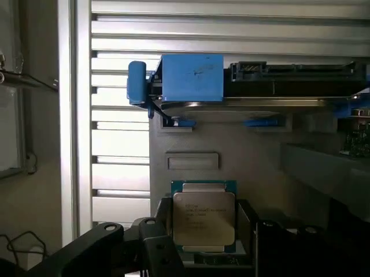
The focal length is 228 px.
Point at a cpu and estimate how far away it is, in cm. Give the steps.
Location: (203, 216)
Opposite edges: (204, 181), (204, 251)
Size in the image = 251 - 181 = 70 px
Actual size ≈ 4.4 cm
Distance from the camera = focal length · actual size / size in the image = 228 · 4.4 / 70 = 14.3 cm
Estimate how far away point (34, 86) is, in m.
0.50
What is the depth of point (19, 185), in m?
1.11
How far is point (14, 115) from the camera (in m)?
0.97
